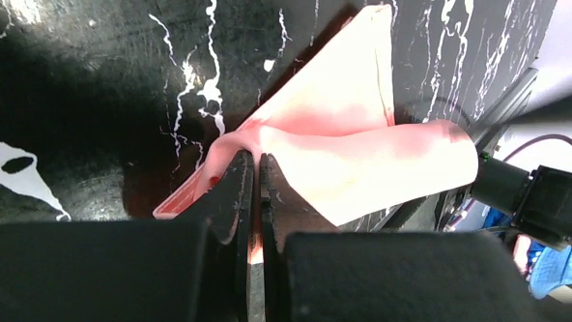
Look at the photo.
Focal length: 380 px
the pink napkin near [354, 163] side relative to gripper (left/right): right
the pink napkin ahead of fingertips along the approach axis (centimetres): 2
